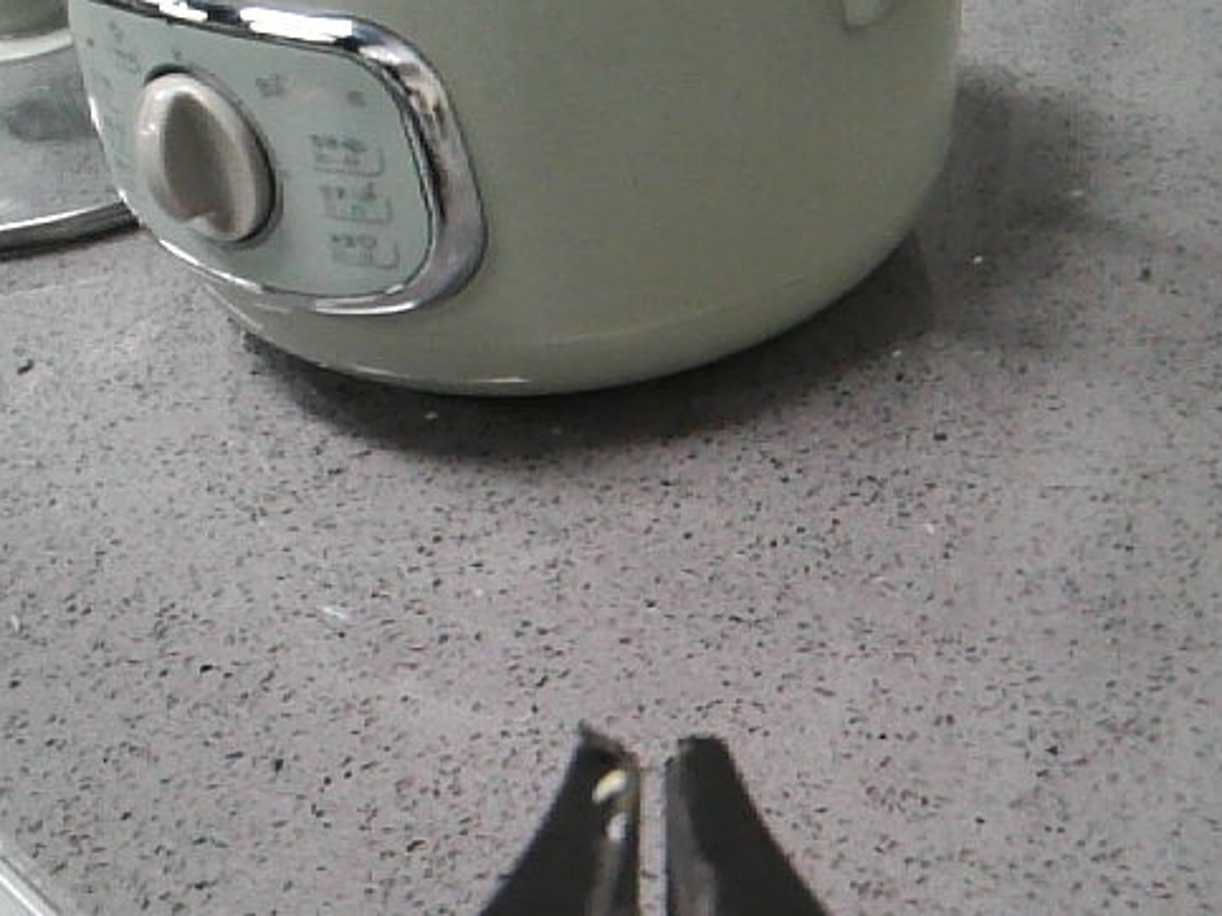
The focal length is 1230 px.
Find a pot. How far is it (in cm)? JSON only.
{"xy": [479, 150], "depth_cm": 26.5}
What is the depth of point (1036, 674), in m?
0.262
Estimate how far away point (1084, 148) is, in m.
0.420
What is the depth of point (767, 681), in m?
0.266
